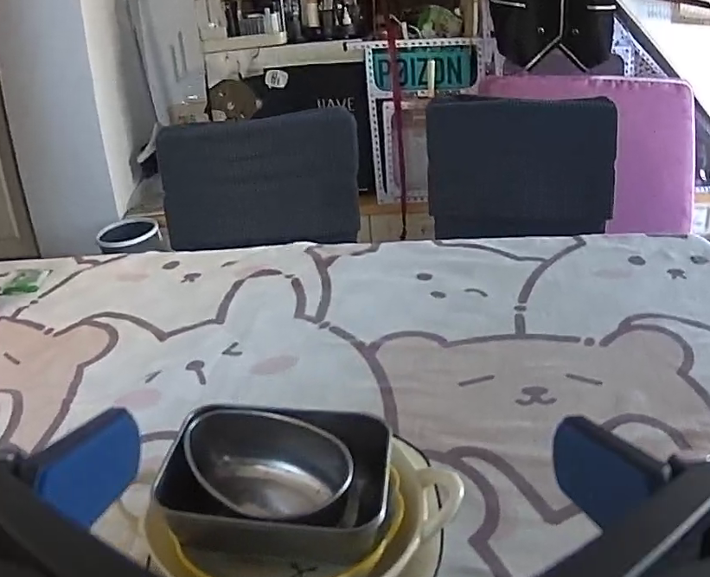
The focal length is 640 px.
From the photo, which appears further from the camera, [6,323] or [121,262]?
[121,262]

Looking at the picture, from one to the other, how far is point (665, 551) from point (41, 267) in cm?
96.9

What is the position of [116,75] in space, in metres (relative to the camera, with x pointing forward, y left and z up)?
(2.369, 0.960, 0.852)

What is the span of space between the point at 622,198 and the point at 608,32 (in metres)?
0.569

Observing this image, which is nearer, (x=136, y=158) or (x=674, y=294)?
(x=674, y=294)

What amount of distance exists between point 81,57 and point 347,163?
149.3cm

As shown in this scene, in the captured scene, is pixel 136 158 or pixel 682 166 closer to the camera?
pixel 682 166

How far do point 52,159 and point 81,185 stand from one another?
0.165 m

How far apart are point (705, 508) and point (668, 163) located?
221.3 centimetres

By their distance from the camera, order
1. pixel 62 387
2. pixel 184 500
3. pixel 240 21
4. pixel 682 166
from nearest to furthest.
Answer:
pixel 184 500, pixel 62 387, pixel 682 166, pixel 240 21

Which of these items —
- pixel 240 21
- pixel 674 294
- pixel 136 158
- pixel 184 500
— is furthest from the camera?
pixel 136 158

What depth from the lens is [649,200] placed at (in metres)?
2.036

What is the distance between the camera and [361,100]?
7.314 ft

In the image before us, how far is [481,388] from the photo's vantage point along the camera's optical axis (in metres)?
0.575

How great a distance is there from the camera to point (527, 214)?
1.278m

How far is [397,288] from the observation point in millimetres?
755

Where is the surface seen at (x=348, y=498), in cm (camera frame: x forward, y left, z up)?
(36.0, 0.3, -12.2)

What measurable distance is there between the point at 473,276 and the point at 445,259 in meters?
0.061

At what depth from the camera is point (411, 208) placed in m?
2.379

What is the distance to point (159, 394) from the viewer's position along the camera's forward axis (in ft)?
1.974

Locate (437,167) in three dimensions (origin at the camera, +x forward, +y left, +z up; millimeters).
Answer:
(1271, -165, 242)

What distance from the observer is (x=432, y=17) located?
2.148m

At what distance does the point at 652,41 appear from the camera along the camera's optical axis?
1978 mm
